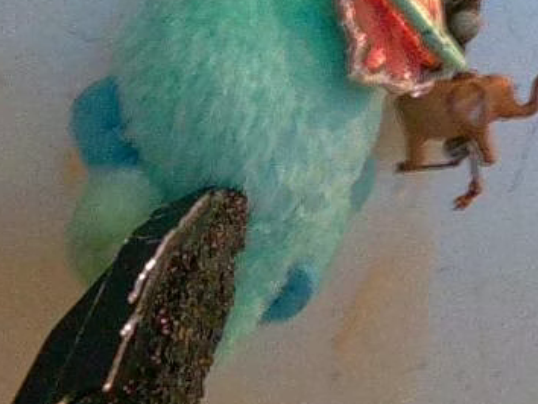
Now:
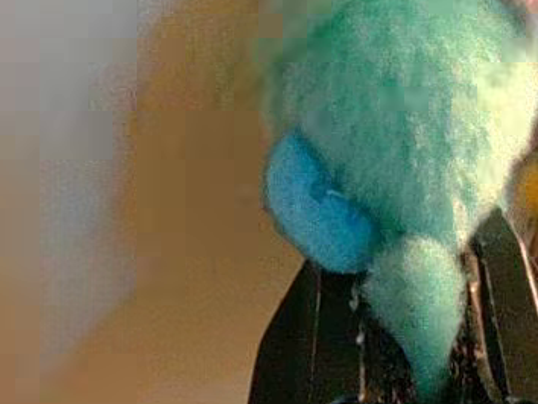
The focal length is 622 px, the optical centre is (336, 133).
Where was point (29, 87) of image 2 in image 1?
out of view
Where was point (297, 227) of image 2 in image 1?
moved
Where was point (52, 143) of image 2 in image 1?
out of view
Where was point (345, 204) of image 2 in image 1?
moved
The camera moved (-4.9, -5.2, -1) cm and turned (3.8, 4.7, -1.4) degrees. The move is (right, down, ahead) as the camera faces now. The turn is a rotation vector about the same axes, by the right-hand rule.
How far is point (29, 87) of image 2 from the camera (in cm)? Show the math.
Match in image 1: out of view, so can't triangulate
Depth by eye: about 12.0 cm
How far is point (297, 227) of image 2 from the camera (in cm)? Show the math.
Match in image 1: it moved, so can't triangulate
Depth by eye: about 7.8 cm
